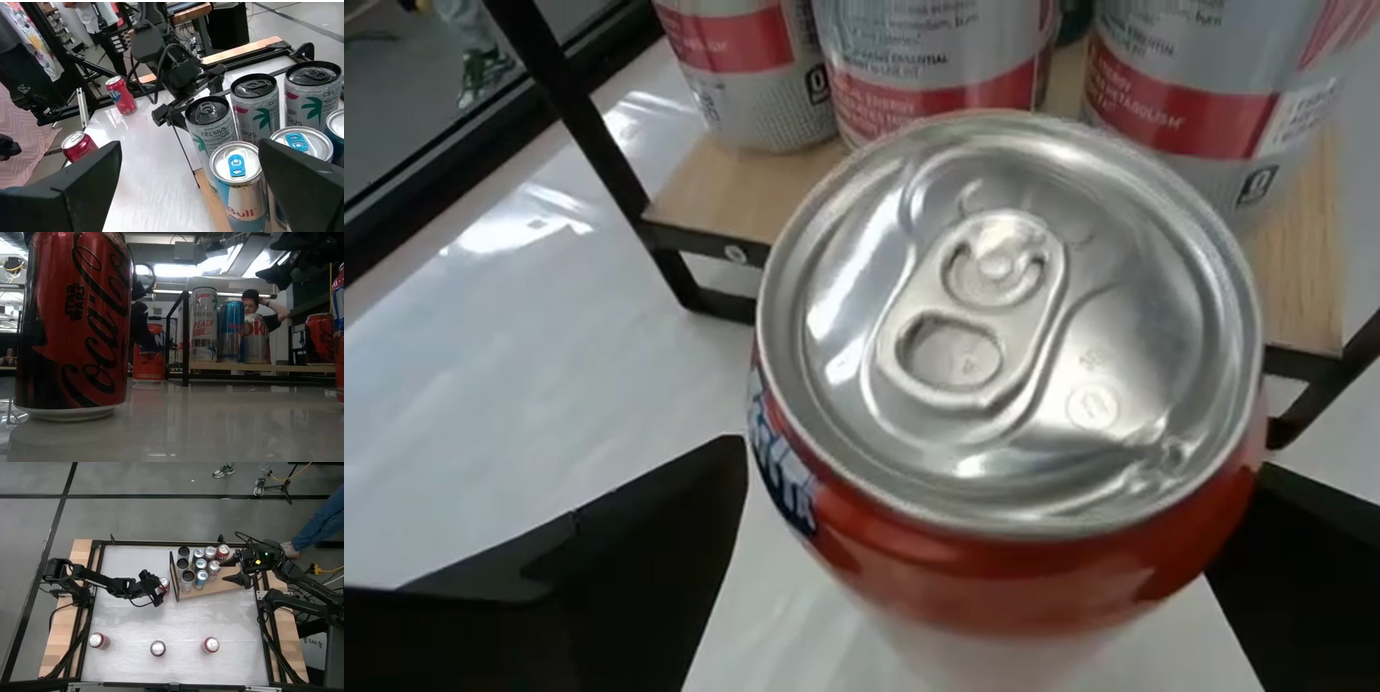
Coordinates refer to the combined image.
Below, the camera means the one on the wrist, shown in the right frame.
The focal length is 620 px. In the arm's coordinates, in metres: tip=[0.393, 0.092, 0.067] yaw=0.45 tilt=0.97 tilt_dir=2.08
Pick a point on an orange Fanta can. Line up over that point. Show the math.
Orange Fanta can: at (1008, 392)
Spot straight below the gripper: (955, 461)
Error right in the image ~ 0.006 m
Error up in the image ~ -0.014 m (measured parallel to the ground, though from here the point appears above the landing spot)
Image right, in the arm's axes = (cos(yaw), sin(yaw)) = (cos(0.45), sin(0.45)) = (0.900, 0.435)
Image up, in the arm's axes = (-sin(yaw), cos(yaw)) = (-0.435, 0.900)
Move = error right * image right + error up * image up = 0.006 * (0.900, 0.435) + (-0.014) * (-0.435, 0.900) = (0.011, -0.010) m
Target = tip + move = (0.393, 0.092) + (0.011, -0.010) = (0.404, 0.082) m
Length of the move = sqrt(0.011**2 + (-0.010)**2) = 0.015 m
Lined up before moving (within 0.02 m)? 0.015 < 0.02, so yes
